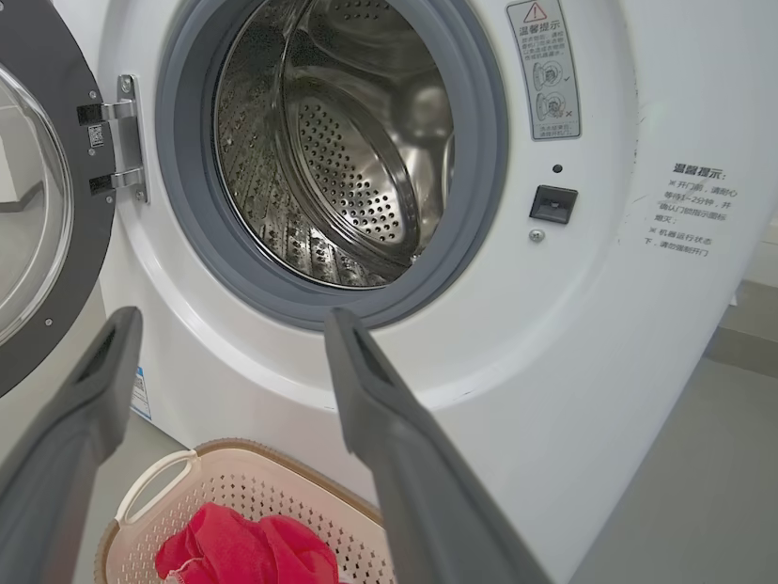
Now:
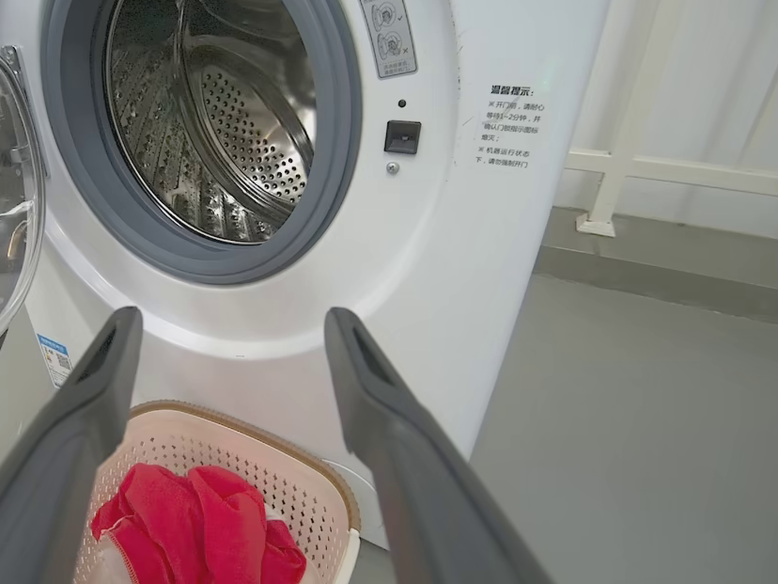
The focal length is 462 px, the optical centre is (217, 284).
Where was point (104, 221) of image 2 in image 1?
[199, 251]
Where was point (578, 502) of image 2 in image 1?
out of view
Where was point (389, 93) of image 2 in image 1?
[543, 156]
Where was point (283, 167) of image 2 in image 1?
[376, 204]
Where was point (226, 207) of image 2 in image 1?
[312, 240]
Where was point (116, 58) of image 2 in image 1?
[225, 88]
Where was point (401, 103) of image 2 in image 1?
[557, 169]
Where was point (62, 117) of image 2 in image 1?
[170, 146]
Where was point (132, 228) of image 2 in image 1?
[227, 262]
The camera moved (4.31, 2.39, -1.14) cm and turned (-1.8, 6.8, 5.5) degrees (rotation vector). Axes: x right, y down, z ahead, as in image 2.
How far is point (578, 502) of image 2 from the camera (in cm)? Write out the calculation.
Same point in image 1: out of view, so can't triangulate
Estimated depth ≈ 58.2 cm
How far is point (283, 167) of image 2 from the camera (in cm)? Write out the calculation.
Same point in image 1: (376, 204)
Lens distortion: small
With the camera's turn undone = (376, 204) rotated by (1.8, -6.8, -5.5) degrees = (309, 180)
Shift in x = 309 - 283 = 26 px
Pixels from centre = 309 - 217 = 92 px
Depth = (focal length × move right - pixels from centre × move ahead) / shift = (462 × 4.31 - 92 × (-1.14)) / 26 = (1991.22 - (-104.88)) / 26 = 2096.1 / 26 = 80.6 cm
